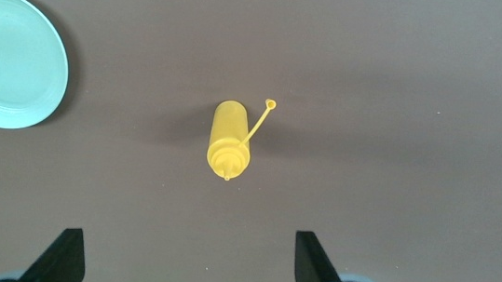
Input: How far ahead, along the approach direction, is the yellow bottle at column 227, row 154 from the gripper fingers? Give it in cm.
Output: ~21.8 centimeters
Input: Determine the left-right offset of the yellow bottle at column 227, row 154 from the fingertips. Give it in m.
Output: Right: 0.025 meters
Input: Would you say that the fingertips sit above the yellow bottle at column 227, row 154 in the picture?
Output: No
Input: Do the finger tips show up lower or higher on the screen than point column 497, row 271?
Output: Higher
